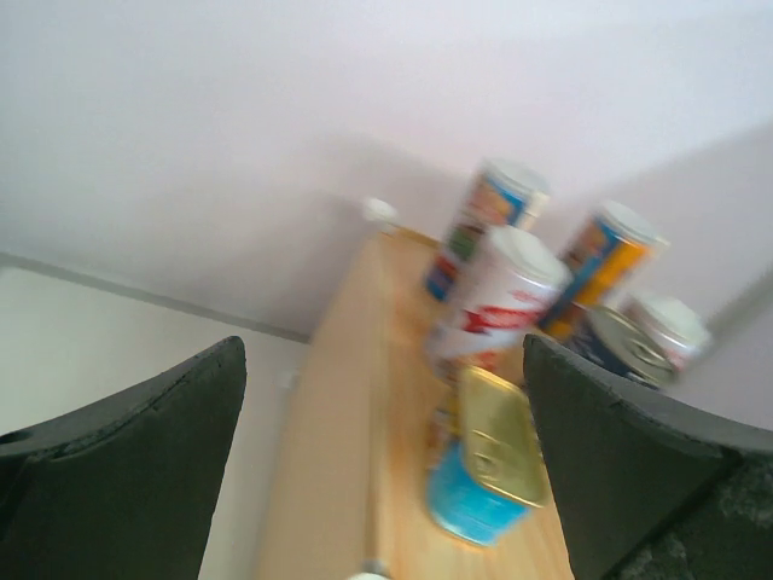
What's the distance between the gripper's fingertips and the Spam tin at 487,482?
approx. 136 mm
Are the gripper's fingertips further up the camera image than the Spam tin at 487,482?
yes
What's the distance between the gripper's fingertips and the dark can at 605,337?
approx. 227 mm
